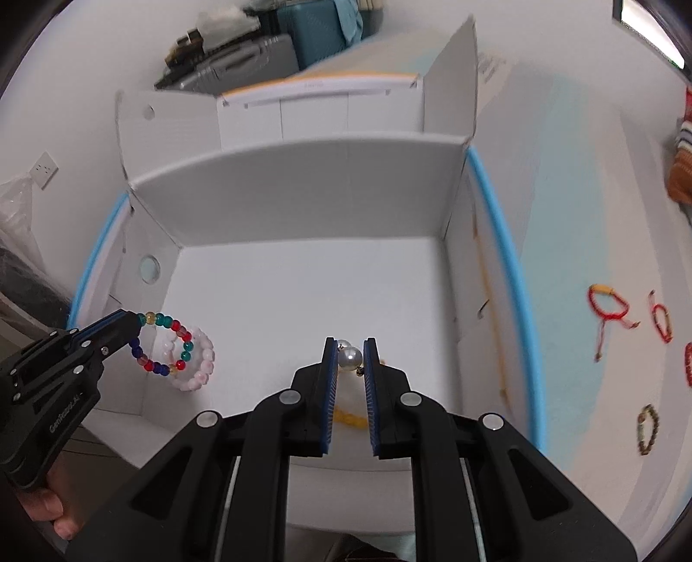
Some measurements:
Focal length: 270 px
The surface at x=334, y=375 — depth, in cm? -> approx. 10.1 centimetres
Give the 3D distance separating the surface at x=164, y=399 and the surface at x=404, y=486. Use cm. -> approx. 24.7 centimetres
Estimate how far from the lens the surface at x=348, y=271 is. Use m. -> approx. 0.255 metres
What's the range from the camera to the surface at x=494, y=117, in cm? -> approx. 41.4 centimetres
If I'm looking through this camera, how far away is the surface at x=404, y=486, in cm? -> approx. 16.2 centimetres
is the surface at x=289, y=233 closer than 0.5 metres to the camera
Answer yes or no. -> yes
